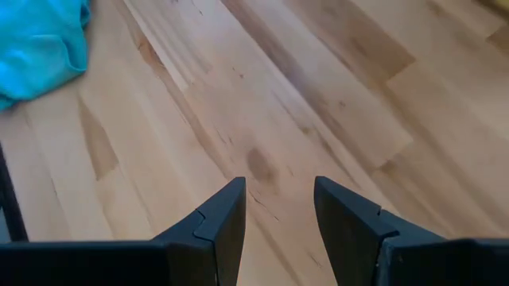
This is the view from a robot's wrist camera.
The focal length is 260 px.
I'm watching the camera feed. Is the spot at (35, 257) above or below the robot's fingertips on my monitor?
Below.
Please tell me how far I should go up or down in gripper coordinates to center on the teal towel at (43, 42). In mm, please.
62 mm up.
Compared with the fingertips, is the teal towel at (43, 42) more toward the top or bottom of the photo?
Top.
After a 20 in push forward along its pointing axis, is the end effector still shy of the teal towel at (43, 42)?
Nope.
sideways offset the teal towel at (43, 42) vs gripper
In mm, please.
267 mm left.
